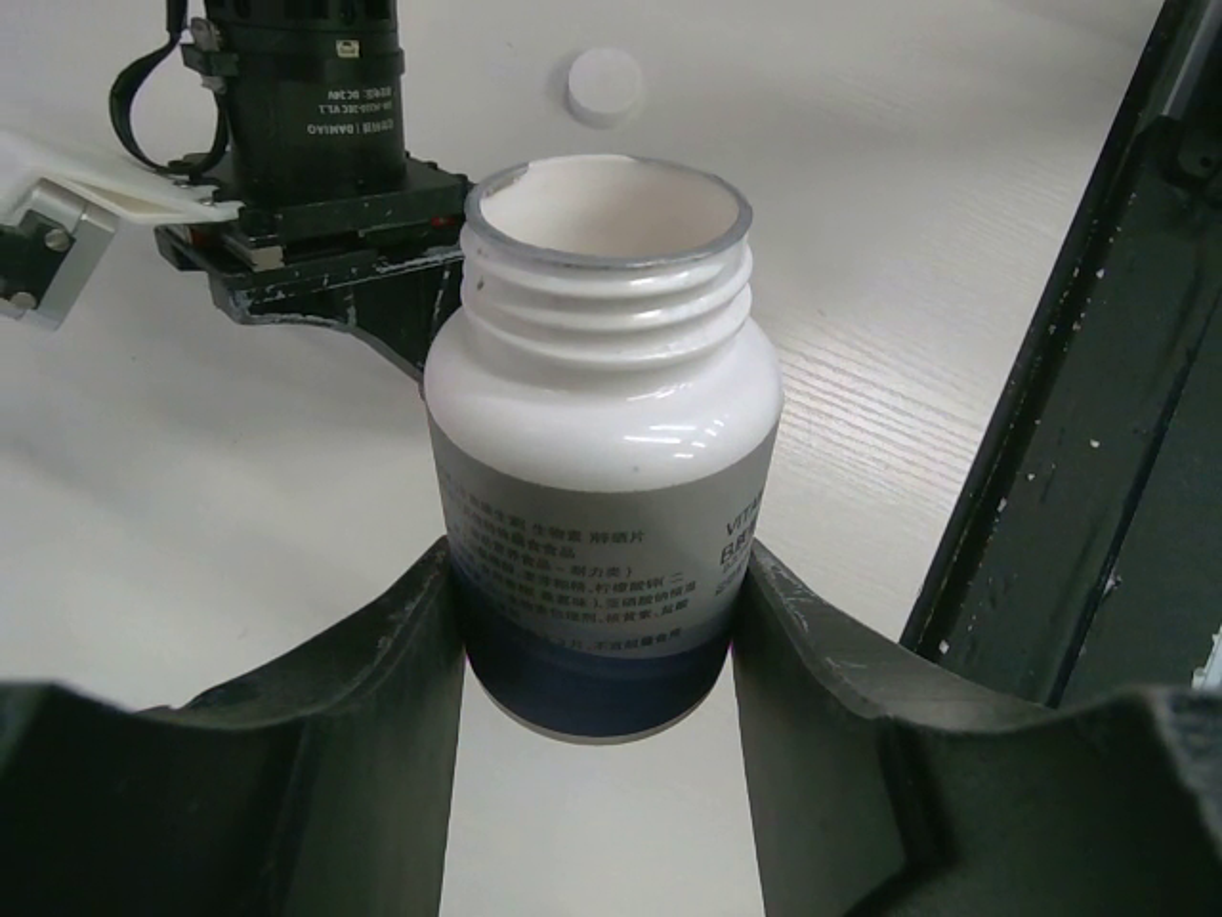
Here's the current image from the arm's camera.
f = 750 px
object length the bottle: 93 millimetres
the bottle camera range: 90 millimetres
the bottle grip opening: 48 millimetres
